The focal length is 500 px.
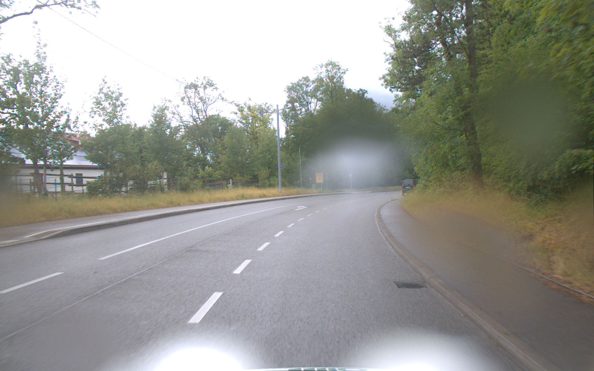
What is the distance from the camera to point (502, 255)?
344 inches

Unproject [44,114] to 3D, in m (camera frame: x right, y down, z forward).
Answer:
(-13.75, -3.44, 26.66)

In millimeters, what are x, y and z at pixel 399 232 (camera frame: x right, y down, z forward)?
(2872, 1386, 14629)

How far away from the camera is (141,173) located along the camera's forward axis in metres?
37.6

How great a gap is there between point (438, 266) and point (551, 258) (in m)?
1.85

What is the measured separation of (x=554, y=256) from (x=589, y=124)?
16.1ft

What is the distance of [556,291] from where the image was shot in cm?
620

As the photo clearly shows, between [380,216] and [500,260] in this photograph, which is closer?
[500,260]

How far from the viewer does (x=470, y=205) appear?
13.2 meters

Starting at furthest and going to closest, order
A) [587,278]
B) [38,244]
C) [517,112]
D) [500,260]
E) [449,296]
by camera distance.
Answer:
[38,244]
[517,112]
[500,260]
[449,296]
[587,278]

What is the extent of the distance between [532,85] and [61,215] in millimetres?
18705

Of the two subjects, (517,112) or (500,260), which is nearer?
(500,260)

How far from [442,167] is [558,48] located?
17182 mm

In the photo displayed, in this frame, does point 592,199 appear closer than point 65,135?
Yes

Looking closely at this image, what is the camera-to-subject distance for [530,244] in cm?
812

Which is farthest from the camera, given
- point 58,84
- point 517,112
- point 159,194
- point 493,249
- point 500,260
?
point 159,194

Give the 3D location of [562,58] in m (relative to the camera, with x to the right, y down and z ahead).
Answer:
(3.48, -1.57, 6.68)

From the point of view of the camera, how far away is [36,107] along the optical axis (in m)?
27.7

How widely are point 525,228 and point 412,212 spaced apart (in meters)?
11.8

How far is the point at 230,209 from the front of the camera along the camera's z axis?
27.2 m

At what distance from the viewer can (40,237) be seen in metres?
13.0

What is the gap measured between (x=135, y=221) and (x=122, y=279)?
11.3 m

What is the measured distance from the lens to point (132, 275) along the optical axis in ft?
26.3
